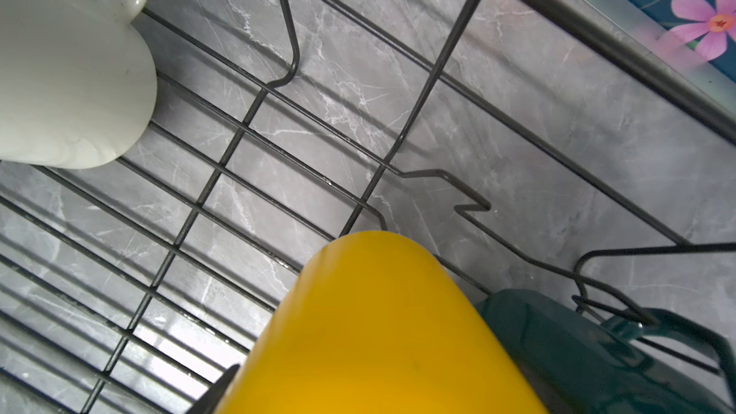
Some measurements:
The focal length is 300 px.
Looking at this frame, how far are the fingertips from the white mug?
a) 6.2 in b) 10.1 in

a) 6.2 in

